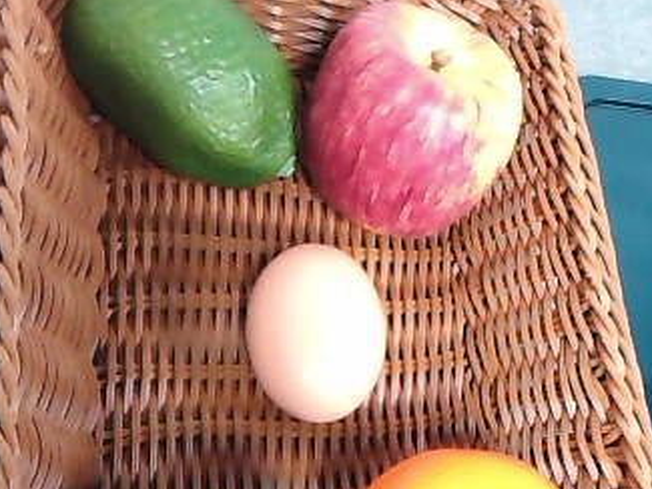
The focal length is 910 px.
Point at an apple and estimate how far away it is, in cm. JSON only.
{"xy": [414, 113], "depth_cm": 28.1}
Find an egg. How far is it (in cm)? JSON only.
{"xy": [315, 319], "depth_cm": 27.7}
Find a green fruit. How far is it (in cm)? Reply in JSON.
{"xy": [169, 59], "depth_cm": 27.4}
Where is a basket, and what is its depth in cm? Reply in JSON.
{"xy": [115, 409], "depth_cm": 28.2}
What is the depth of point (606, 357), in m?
0.297
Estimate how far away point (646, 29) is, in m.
0.459
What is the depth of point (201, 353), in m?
0.298
